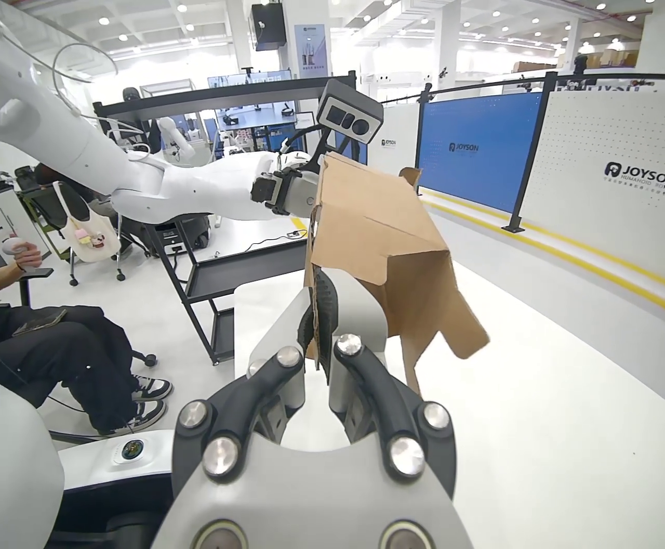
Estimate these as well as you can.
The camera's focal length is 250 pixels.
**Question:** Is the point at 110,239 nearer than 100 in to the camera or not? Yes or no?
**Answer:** yes

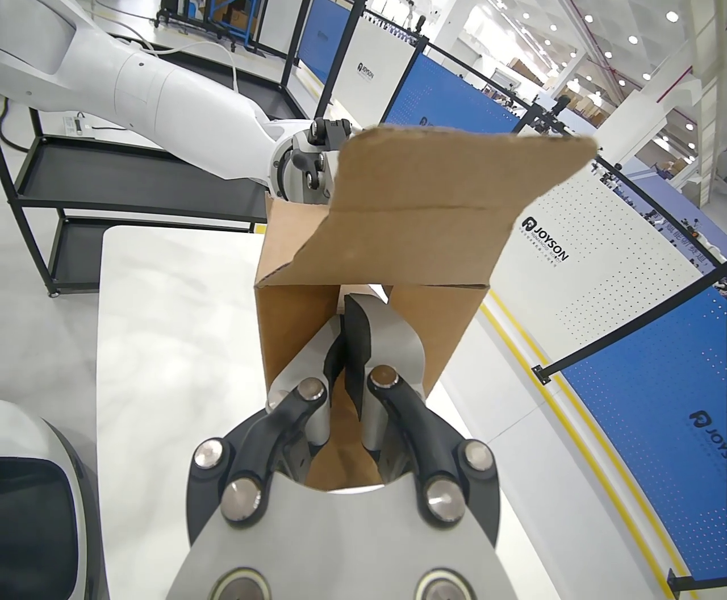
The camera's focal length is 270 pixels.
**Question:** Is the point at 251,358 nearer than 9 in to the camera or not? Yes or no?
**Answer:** no

